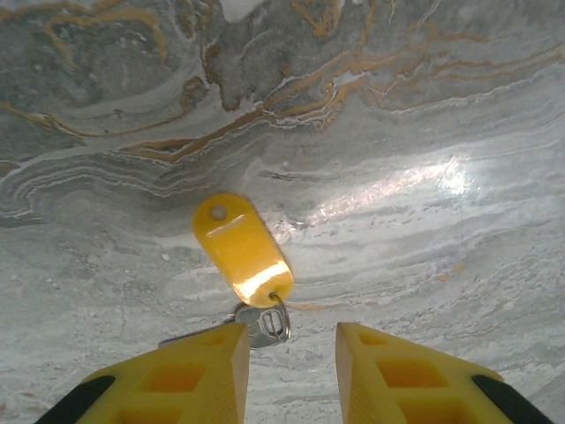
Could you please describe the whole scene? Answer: A key with a yellow plastic tag lies on a grey, marble-patterned surface with white and golden-brown veins. Two yellow gripper fingers reach in from the bottom of the view. Light reflects brightly off the surface on the right.
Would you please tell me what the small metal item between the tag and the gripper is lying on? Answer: It is lying on a grey surface with a marble-like pattern.
How far does the hand have to reach forward to get level with the yellow tag located at (243, 250)? A rough figure will do. Answer: 35mm
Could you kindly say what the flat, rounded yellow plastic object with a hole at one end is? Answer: It is a key tag.
Relative to where the hand is now, is the yellow tag located at (243, 250) left or right? Answer: left
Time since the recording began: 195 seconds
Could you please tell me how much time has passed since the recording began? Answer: 195 seconds have passed since the recording began.
